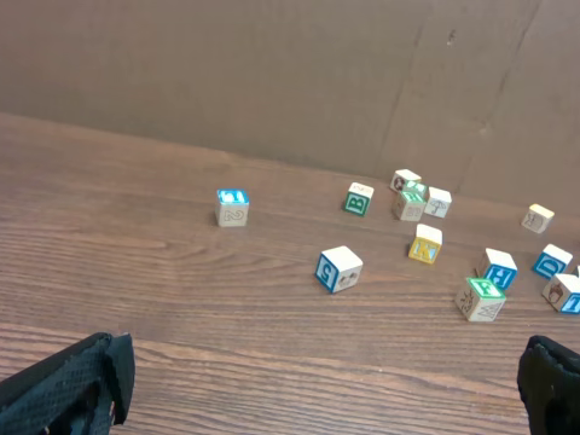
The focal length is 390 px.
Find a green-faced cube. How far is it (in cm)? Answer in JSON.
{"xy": [479, 300], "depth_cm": 37.2}
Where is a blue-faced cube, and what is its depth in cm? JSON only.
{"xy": [340, 265], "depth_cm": 36.6}
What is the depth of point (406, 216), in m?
0.53
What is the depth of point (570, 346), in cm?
37.9
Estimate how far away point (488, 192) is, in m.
0.67
